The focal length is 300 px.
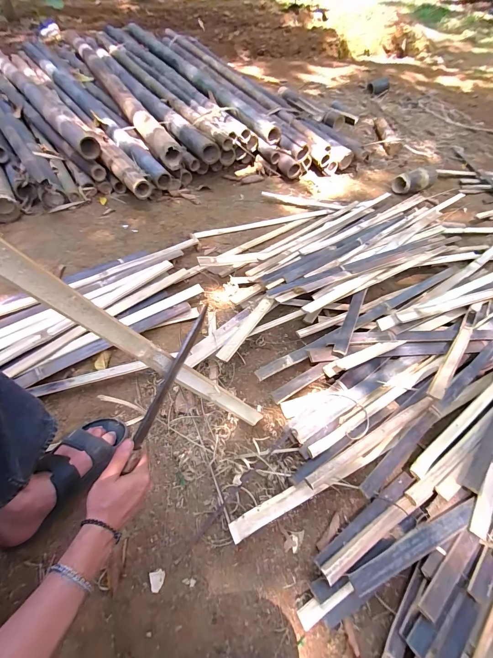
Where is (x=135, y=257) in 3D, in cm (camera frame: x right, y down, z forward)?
(-38.0, -24.5, 103.4)

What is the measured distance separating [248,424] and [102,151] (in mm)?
1262

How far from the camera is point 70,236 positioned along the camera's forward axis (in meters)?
1.125

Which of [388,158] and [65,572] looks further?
[388,158]

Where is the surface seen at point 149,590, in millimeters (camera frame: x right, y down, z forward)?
(-170, 459, 530)

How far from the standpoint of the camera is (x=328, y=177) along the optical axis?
1.560 metres

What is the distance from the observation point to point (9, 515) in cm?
48.4

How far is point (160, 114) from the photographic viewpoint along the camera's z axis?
1.556 metres

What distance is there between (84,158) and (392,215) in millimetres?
1316

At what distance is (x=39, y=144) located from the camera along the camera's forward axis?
1.401m

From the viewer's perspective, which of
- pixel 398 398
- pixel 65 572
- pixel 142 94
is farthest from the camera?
pixel 142 94

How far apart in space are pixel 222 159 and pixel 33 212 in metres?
0.819

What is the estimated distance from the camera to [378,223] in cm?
122.9

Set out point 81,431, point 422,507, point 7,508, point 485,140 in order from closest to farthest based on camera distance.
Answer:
point 7,508 < point 422,507 < point 81,431 < point 485,140

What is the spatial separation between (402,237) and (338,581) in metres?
1.110

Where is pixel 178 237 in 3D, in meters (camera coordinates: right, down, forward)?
(-0.266, -0.357, 1.178)

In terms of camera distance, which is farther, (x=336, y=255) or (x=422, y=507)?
(x=336, y=255)

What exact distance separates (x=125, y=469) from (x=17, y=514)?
0.228 meters

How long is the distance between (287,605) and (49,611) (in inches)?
15.58

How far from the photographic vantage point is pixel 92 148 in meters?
1.231

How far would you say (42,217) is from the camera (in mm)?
1195

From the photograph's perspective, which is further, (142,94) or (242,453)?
(142,94)

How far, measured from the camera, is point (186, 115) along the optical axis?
1.447 metres
